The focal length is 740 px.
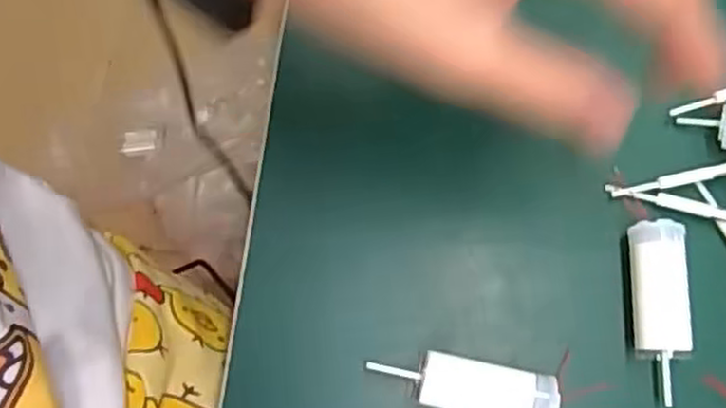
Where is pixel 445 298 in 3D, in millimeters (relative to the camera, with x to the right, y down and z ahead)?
(33, 38, 298)

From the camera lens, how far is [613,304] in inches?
11.57

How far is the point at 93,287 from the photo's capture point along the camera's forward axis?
0.438 metres

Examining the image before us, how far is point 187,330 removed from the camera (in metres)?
0.489

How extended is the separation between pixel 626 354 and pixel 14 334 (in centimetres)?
27.2

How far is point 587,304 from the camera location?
11.62 inches

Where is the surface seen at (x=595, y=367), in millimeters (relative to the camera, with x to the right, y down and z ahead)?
(90, 63, 286)

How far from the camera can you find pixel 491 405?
0.900 feet

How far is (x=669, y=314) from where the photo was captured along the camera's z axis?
0.276 metres

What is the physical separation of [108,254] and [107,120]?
427 millimetres

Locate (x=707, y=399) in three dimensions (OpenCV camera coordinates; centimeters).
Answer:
(13.0, 7.4, 28.1)

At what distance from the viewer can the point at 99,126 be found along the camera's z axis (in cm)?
89.0

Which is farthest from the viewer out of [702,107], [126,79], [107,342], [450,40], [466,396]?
[126,79]

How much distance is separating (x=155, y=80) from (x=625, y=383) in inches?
28.89

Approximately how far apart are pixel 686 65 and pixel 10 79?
0.807m

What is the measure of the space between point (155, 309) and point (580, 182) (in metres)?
0.298

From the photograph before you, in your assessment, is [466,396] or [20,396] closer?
[466,396]

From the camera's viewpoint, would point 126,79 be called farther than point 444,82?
Yes

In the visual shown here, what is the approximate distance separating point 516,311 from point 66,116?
0.725 m

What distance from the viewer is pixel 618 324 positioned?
29.1cm

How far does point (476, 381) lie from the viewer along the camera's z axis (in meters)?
0.276

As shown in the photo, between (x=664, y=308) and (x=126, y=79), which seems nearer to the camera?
(x=664, y=308)

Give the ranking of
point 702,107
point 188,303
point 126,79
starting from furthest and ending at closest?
point 126,79
point 188,303
point 702,107
